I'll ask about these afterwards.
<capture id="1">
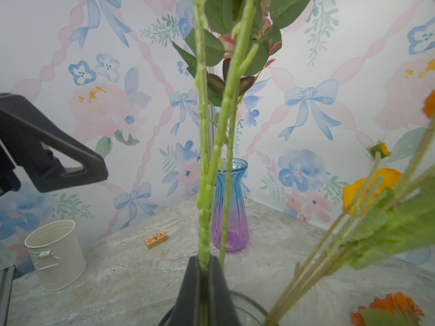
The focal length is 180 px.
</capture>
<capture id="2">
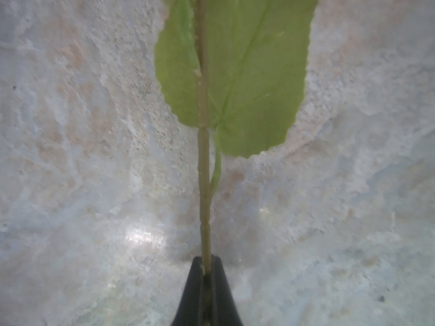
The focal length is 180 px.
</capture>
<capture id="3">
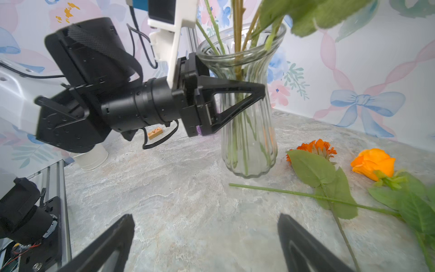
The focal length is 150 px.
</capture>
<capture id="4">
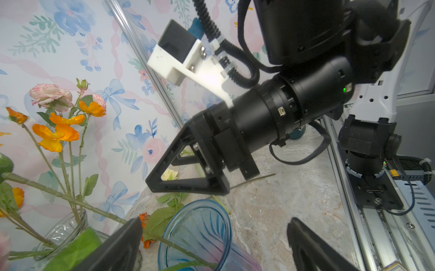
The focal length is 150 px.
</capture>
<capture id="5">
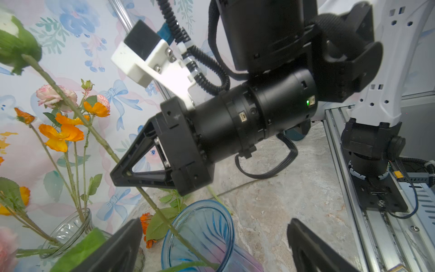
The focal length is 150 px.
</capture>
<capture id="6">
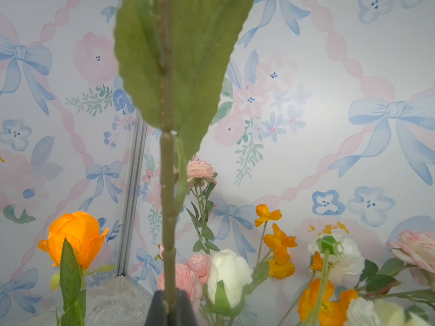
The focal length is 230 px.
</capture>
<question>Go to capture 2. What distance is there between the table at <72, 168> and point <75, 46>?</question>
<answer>Roughly 59 millimeters.</answer>
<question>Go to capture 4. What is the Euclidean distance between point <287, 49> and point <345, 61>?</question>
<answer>Approximately 51 millimeters.</answer>
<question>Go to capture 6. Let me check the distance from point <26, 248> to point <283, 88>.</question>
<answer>roughly 816 millimeters</answer>
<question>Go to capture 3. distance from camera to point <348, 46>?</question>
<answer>400 millimeters, roughly.</answer>
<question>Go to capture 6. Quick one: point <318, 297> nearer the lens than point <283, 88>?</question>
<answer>Yep.</answer>
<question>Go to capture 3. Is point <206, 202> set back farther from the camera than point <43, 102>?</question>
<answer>Yep.</answer>
